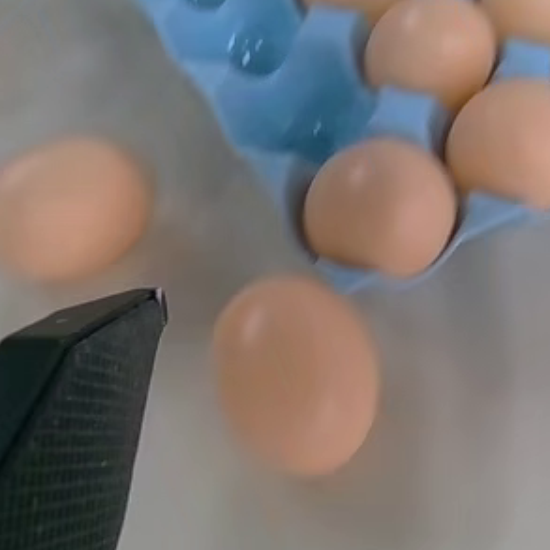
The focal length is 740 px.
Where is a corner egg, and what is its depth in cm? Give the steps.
Location: (380, 209)
Edges: (310, 186), (454, 222)
Size in the image = √((454 − 310)² + (222 − 186)²) = 148 px
Real size ≈ 3.8 cm
Depth = focal length × real size / size in the image = 740 × 3.8 / 148 = 19.0 cm
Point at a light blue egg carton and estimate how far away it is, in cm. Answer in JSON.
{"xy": [275, 66], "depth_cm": 25.5}
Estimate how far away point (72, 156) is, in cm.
20.2
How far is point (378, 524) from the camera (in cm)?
17.4
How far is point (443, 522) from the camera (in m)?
0.172
